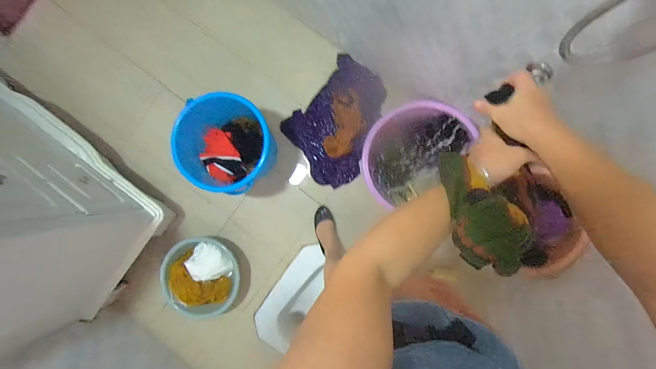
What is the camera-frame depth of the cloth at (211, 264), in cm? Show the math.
Opposite edges: (184, 262), (232, 262)
Real span across the line of sight ≈ 19.4 cm
Apparent span = 232 - 184 = 48 px
Focal length ≈ 280 px
Depth = focal length × real span / apparent span = 280 × 19.4 / 48 = 113.2 cm
